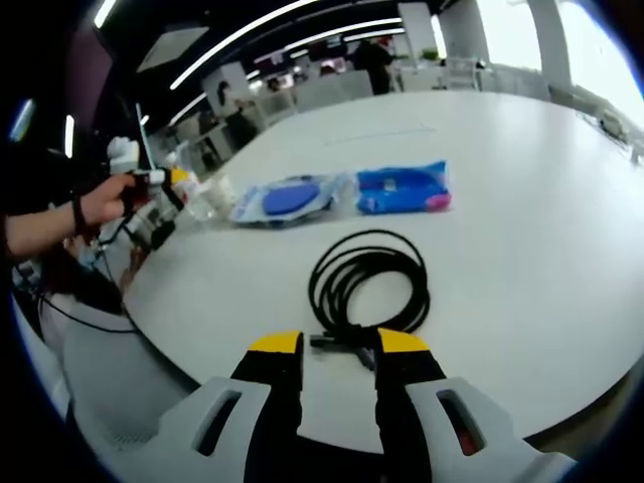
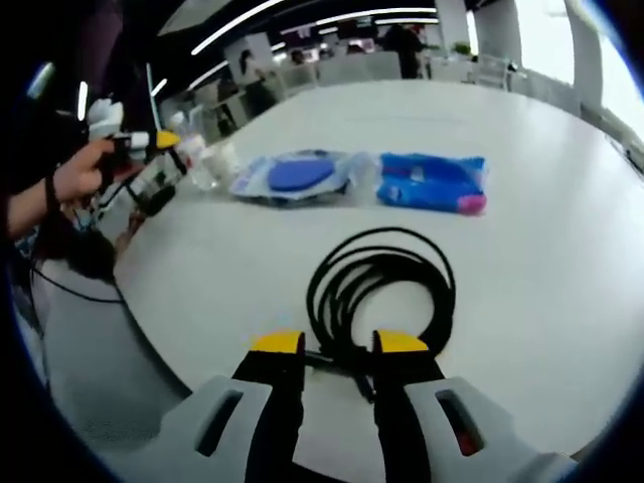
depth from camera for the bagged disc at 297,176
approx. 11.5 in
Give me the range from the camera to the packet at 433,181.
approx. 8.7 in
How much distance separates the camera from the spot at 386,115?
approx. 16.6 in
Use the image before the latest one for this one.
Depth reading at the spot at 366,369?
approx. 5.8 in
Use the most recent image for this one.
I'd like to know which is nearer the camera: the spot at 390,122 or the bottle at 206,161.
the bottle at 206,161
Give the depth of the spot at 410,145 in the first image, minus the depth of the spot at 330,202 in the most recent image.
5.2 in
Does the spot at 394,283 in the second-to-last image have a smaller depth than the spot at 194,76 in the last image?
yep
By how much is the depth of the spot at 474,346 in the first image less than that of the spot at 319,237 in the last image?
3.7 in
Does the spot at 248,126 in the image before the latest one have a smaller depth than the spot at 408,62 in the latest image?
nope
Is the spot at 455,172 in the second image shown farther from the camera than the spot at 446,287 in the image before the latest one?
yep
